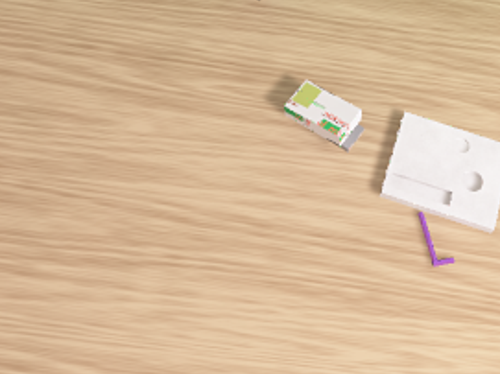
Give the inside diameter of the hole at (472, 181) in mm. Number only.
32
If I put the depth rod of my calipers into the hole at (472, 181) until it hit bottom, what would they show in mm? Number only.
9
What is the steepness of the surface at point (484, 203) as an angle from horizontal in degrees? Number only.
0
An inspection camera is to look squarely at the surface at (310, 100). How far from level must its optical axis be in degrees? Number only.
81
